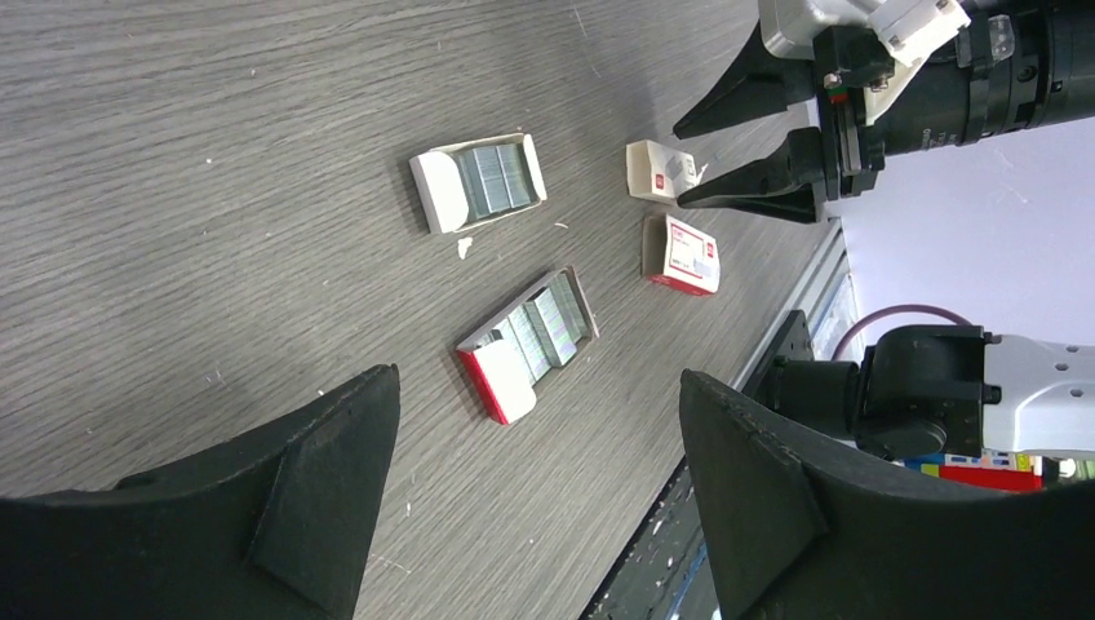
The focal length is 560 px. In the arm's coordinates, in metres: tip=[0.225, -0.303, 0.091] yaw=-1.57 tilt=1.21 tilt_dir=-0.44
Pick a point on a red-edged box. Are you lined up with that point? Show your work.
Red-edged box: pixel (533, 336)
Where the gripper would land if lowered straight down: (378, 383)
Offset right in the image ~ 0.073 m
Offset up in the image ~ 0.022 m
Image right, in the arm's axes = (cos(yaw), sin(yaw)) = (cos(-1.57), sin(-1.57)) = (0.001, -1.000)
Image up, in the arm's axes = (-sin(yaw), cos(yaw)) = (1.000, 0.001)
Move = offset right * image right + offset up * image up = 0.073 * (0.001, -1.000) + 0.022 * (1.000, 0.001) = (0.022, -0.073) m
New position = tip + move = (0.225, -0.303) + (0.022, -0.073) = (0.247, -0.376) m
Distance to move = sqrt(0.022**2 + (-0.073)**2) = 0.076 m
Lined up (within 0.02 m)? 0.076 >= 0.02, so no
